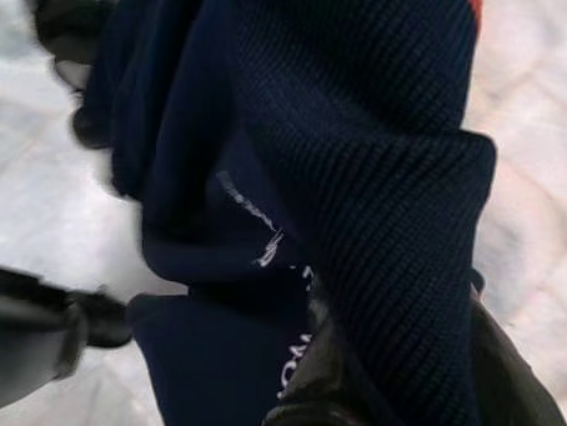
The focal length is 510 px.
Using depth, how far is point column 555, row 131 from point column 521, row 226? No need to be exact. about 18 centimeters
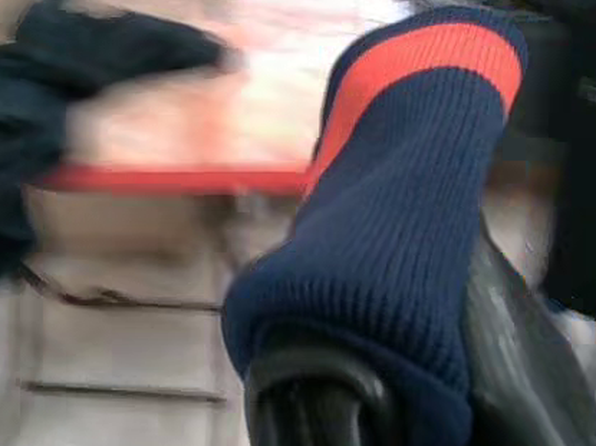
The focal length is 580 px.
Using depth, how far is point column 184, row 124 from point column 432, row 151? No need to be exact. about 43 centimeters
